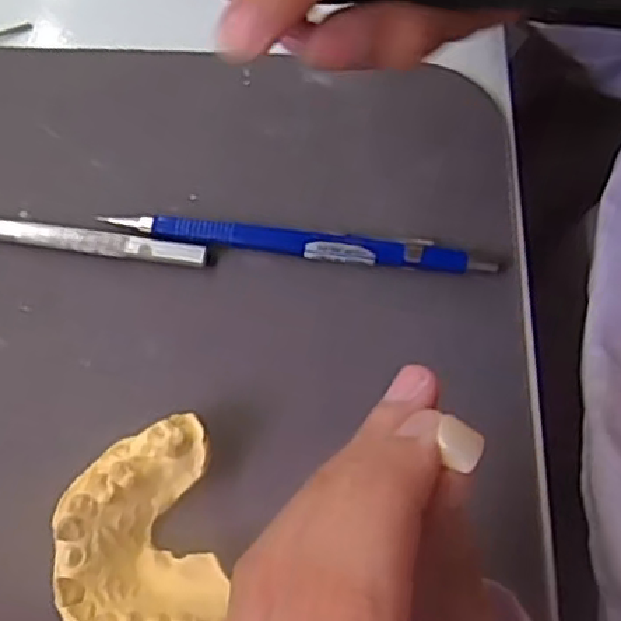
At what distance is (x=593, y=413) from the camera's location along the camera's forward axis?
264 millimetres

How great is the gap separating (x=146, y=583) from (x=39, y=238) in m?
0.122

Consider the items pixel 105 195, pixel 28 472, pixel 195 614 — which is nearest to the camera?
pixel 195 614

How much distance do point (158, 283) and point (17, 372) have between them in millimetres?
55

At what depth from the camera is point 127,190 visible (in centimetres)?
29.8

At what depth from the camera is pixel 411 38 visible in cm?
19.2

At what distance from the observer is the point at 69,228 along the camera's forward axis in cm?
28.8

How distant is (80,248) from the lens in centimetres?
28.7

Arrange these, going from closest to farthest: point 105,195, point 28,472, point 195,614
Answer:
point 195,614 → point 28,472 → point 105,195

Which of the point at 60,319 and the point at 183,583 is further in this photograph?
the point at 60,319

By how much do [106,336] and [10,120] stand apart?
95 mm

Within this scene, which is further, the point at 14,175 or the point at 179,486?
the point at 14,175

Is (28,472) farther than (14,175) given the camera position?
No

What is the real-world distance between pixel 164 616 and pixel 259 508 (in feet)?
0.143

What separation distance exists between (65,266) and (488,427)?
155 millimetres

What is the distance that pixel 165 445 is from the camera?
249 mm

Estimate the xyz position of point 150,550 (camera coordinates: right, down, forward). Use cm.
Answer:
(-4.9, 7.3, 25.8)

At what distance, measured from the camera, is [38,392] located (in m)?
0.276

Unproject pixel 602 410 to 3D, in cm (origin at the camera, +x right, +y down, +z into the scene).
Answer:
(9.1, 3.1, 26.2)

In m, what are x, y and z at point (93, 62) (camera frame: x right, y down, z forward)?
(-0.086, -0.098, 0.315)

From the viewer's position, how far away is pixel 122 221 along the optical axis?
0.291 meters

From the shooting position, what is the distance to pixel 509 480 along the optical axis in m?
0.269

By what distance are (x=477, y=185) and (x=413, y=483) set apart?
17.5 cm
